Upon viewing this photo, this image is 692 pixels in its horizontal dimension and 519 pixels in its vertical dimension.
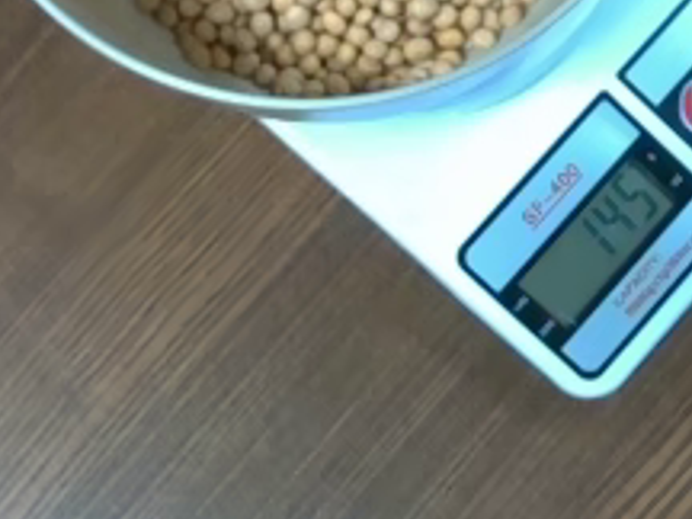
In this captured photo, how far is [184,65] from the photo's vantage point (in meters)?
0.285

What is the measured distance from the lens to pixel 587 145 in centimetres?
30.2

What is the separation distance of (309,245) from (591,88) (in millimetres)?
98

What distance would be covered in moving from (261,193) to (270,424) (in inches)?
2.82

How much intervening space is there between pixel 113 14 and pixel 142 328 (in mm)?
101

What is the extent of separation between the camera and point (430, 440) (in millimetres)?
314

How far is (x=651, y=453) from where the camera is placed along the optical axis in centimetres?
30.5

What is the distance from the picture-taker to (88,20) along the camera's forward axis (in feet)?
0.803

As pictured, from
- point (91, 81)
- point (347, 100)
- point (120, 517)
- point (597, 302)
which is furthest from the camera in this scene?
point (91, 81)

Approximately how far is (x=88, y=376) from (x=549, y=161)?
0.155m

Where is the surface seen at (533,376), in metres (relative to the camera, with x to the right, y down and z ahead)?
(0.058, 0.036, 0.313)

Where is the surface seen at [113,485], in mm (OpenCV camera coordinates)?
(-70, 69, 324)

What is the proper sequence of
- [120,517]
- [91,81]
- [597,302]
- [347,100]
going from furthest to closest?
[91,81], [120,517], [597,302], [347,100]

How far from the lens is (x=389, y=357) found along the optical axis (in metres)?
0.319

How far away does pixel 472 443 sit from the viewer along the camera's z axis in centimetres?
31.2

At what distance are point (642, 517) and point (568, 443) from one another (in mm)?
31

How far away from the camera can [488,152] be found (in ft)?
0.995

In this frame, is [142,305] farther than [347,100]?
Yes

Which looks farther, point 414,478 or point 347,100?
point 414,478

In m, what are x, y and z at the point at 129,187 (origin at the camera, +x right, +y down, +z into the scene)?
(-0.066, -0.022, 0.338)

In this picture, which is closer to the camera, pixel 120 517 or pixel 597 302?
pixel 597 302

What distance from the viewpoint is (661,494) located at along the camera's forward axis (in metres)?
0.303

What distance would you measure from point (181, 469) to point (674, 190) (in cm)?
17.1
